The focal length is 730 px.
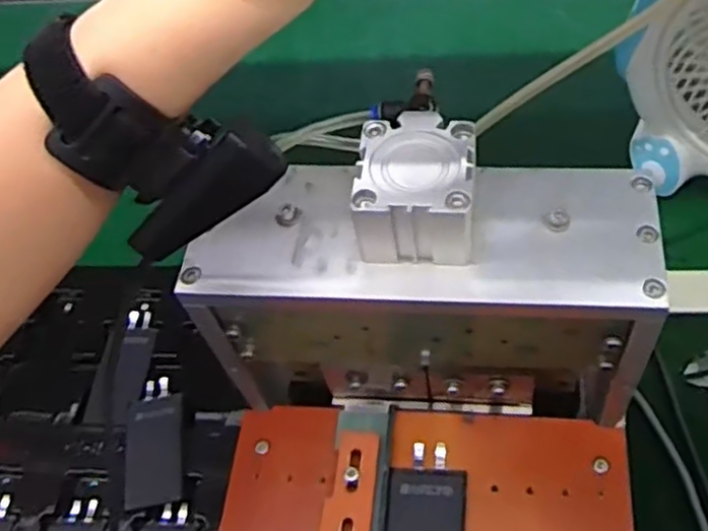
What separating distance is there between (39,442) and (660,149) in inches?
22.32

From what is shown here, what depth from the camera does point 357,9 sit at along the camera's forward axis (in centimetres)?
82.8

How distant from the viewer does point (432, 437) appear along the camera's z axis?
0.429 metres

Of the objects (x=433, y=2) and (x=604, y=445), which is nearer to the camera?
(x=604, y=445)

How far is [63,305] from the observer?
25.90 inches

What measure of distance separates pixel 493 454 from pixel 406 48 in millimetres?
566

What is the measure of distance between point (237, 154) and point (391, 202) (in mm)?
67

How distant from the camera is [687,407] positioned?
1.762ft

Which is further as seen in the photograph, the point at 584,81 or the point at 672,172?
the point at 584,81

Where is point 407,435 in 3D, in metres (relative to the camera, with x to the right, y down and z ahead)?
(0.032, 0.101, 0.432)

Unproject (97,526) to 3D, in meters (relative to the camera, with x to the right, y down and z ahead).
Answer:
(-0.185, 0.189, 0.547)

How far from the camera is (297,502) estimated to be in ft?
1.403

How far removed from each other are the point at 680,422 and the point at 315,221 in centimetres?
33.1

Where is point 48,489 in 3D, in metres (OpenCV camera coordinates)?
(-0.228, 0.168, 0.567)

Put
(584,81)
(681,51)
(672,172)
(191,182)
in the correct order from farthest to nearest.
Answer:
(584,81)
(672,172)
(681,51)
(191,182)

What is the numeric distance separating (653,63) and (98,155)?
45.9 cm

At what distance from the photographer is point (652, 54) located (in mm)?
562

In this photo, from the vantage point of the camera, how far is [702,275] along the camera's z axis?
60.9cm

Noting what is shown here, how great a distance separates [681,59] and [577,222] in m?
0.298

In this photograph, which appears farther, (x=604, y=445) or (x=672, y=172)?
(x=672, y=172)

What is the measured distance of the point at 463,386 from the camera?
411 millimetres

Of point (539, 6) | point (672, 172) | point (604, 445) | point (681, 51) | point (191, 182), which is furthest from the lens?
point (539, 6)

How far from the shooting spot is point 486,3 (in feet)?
2.754
